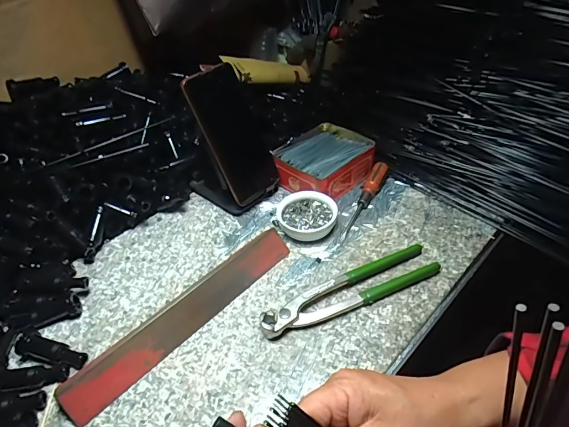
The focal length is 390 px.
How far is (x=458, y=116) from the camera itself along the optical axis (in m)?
0.566

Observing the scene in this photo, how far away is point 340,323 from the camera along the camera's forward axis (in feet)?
1.264

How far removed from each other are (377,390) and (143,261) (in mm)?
321

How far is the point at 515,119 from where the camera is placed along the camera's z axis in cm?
53.2

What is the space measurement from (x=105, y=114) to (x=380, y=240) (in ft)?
1.346

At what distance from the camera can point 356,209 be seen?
1.679ft

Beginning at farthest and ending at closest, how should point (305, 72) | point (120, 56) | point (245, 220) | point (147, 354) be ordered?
point (305, 72) > point (120, 56) > point (245, 220) > point (147, 354)

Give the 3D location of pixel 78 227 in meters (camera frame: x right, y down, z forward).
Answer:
(-0.250, 0.017, 0.472)

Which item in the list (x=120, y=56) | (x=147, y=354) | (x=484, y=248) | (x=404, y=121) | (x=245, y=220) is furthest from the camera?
(x=120, y=56)

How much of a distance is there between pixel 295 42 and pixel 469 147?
42.6 centimetres

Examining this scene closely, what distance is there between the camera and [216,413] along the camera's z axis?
1.074 feet

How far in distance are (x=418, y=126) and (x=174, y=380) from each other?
467mm

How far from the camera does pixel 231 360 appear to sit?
1.191ft

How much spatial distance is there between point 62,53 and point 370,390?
24.81 inches

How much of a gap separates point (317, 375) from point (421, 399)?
11.4cm

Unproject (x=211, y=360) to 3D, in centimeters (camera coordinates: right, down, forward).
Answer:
(-6.8, 13.7, 36.4)

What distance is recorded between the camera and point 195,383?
349mm

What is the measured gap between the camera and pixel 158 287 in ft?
1.432

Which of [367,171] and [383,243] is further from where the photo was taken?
[367,171]

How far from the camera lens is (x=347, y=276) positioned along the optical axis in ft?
1.355

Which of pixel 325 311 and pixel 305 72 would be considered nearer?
pixel 325 311

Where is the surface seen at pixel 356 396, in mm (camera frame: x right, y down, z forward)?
(46, 117, 249)
